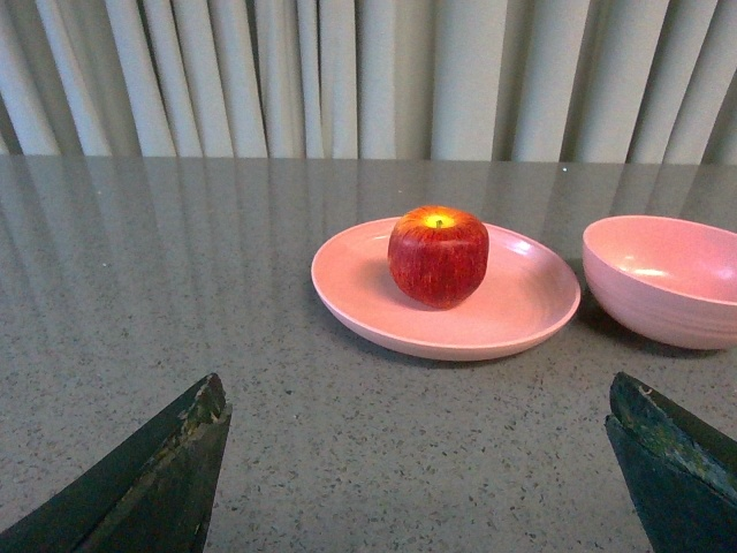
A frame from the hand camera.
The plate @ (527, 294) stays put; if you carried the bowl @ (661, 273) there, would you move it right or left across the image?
left
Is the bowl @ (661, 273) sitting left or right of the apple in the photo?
right
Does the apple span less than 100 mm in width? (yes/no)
yes
